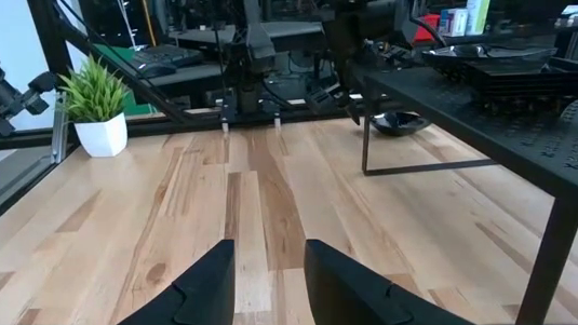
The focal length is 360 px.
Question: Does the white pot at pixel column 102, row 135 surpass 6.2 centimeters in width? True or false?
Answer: True

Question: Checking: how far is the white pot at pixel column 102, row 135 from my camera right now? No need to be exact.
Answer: ~62 centimeters

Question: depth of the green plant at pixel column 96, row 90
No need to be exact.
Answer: ~58 centimeters

